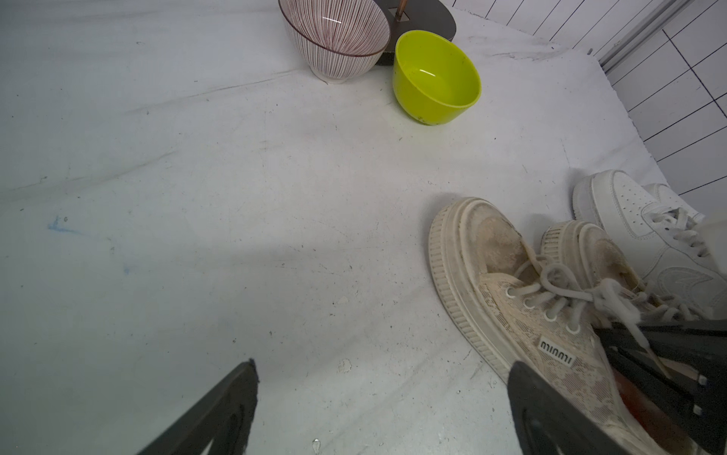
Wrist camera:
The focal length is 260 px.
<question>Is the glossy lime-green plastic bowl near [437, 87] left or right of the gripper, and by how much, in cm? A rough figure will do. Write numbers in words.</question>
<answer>Right by nine centimetres</answer>
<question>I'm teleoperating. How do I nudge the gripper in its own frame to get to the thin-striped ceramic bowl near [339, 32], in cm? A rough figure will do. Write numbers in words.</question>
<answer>Left by four centimetres, up by fifteen centimetres and forward by thirty-one centimetres</answer>
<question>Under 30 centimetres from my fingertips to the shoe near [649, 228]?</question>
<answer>No</answer>
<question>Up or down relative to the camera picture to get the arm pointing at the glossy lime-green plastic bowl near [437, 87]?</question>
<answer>Up</answer>
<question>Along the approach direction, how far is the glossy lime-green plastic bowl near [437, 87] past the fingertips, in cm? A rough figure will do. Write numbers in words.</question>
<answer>Thirty-three centimetres</answer>
